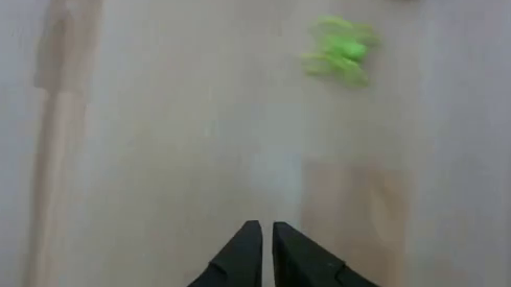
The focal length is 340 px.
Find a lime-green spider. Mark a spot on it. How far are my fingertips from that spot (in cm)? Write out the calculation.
Where the fingertips would meet: at (268, 236), depth ~ 11.0 cm
Lime-green spider: at (339, 51), depth ~ 13.6 cm
Ahead = object depth - fingertip depth = 13.6 - 11.0 = 2.6 cm
Right of the fingertips ~ 3.1 cm
Down from the fingertips ~ -7.0 cm
Total distance = sqrt(ahead**2 + right**2 + down**2) = sqrt(2.6**2 + 3.1**2 + (-7.0)**2) = 8.1 cm
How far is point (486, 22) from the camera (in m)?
0.140
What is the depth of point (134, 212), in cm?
12.8
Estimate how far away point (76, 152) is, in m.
0.130
